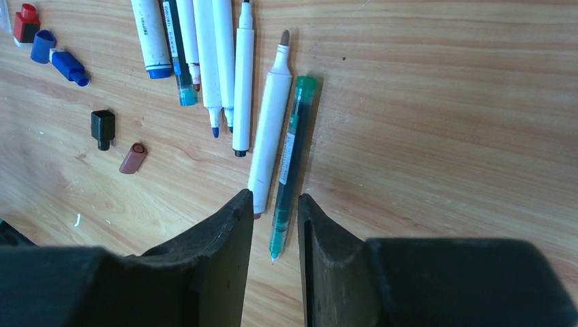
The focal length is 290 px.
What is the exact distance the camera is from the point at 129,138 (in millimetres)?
239

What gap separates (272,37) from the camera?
0.149 meters

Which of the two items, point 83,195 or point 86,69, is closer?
point 86,69

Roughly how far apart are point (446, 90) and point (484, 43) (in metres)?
0.020

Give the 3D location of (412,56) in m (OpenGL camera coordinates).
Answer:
(0.053, 0.044, -0.122)

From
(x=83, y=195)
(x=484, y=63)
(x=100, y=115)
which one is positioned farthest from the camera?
(x=83, y=195)

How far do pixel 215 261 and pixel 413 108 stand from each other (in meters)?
0.104

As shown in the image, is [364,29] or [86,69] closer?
[364,29]

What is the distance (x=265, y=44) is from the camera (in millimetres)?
153

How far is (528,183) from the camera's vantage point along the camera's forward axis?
0.116 m

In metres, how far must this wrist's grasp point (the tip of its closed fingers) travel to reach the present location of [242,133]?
0.044

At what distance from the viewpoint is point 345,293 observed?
5.0cm

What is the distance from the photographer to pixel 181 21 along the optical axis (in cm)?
16.5

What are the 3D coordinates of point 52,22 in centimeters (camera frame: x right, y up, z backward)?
(-19.4, 11.6, -24.1)

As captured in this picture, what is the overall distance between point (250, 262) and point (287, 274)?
3.1 centimetres

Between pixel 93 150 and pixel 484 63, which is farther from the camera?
pixel 93 150

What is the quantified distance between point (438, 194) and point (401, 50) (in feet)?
0.219

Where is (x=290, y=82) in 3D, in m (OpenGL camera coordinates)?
(0.002, 0.040, -0.147)

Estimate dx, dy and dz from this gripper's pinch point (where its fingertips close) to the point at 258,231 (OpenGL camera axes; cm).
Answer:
(-1.3, -3.0, -5.0)

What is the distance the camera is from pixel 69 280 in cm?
3.2

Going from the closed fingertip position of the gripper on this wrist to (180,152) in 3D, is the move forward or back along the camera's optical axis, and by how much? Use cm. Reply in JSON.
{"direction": "forward", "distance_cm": 6.4}

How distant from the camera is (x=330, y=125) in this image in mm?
149

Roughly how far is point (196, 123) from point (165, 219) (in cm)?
10.2

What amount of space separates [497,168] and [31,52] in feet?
1.136

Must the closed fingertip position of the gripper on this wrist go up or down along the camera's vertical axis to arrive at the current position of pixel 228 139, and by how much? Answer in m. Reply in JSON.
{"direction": "up", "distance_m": 0.032}

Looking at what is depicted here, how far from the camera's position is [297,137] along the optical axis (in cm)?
15.1

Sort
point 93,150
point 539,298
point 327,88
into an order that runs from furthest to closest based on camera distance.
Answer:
point 93,150 > point 327,88 > point 539,298
